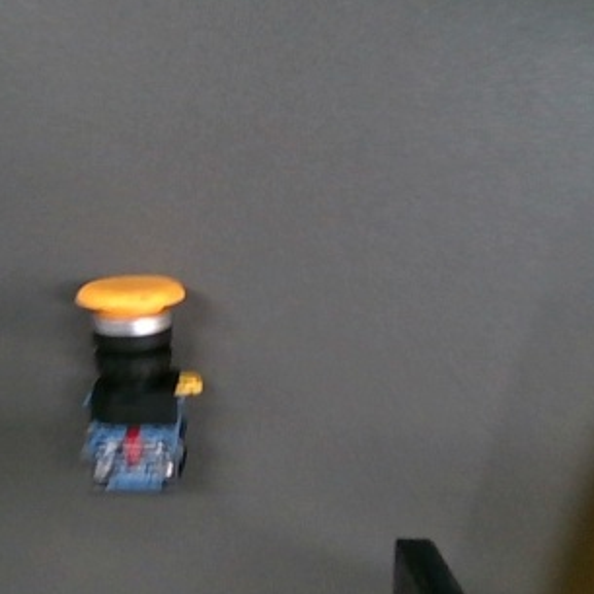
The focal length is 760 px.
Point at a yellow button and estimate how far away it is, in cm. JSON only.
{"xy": [121, 297], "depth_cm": 26.9}
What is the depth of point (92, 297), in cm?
27.0
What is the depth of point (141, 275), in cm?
29.6
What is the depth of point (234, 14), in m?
0.279
